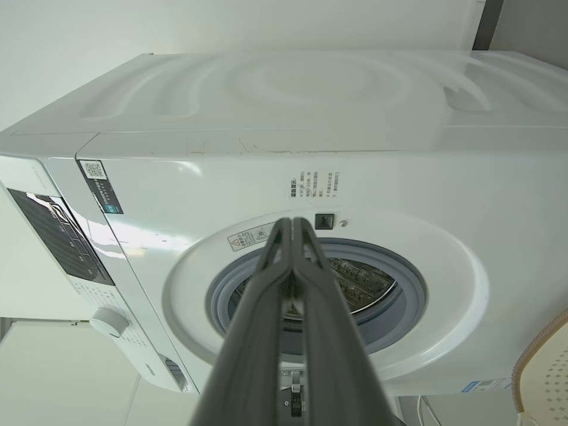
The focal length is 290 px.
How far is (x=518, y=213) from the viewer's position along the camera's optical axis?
307mm

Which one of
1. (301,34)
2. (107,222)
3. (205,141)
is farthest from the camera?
(301,34)

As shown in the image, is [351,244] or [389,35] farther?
[389,35]

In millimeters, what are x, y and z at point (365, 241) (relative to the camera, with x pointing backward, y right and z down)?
(-364, 101, 34)

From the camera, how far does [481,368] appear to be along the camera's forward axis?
0.554 meters

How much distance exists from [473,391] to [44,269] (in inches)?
58.73

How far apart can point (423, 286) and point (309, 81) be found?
0.357m

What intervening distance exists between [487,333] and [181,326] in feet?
1.657

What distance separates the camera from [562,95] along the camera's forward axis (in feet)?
1.261

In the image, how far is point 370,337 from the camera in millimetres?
546

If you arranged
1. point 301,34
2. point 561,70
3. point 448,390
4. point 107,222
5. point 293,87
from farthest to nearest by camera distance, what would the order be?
point 301,34, point 448,390, point 561,70, point 293,87, point 107,222

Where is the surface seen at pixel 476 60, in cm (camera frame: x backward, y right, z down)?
(-57.8, 39.4, -31.4)

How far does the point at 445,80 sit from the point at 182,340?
0.607 meters

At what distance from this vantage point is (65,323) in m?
1.376

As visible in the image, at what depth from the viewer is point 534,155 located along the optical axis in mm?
265

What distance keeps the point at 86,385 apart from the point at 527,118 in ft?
5.190

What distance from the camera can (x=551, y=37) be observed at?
54.2 cm

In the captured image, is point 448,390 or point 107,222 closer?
point 107,222

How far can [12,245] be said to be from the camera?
111.5cm

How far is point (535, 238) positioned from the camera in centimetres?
33.1

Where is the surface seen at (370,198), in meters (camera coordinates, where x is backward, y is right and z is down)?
(-0.295, 0.087, -0.015)

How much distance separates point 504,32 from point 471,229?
25.99 inches
